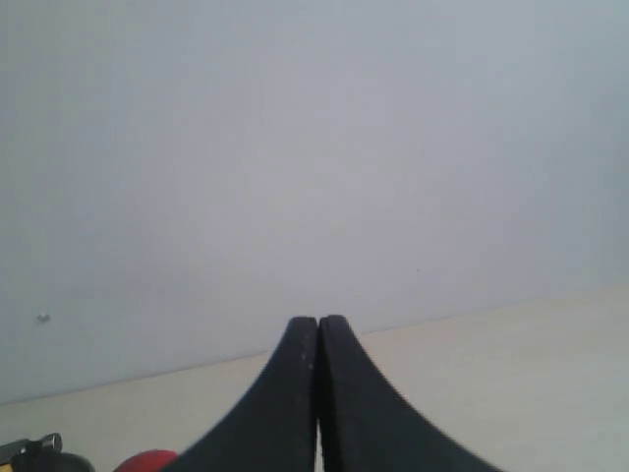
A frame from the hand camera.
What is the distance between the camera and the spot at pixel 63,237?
Estimated at 576 mm.
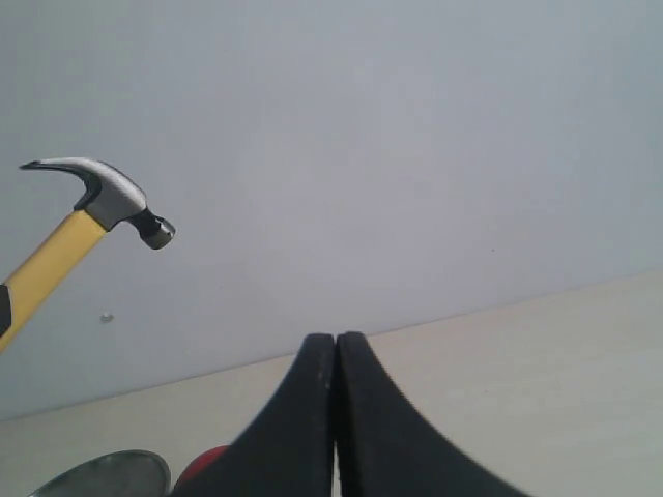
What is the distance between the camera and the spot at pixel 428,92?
Estimated at 532 mm.
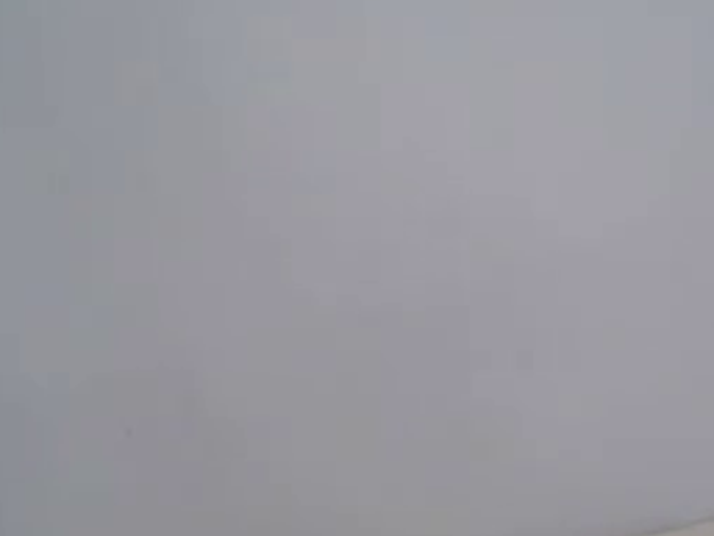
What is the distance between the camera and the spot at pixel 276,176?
Estimated at 574 mm.
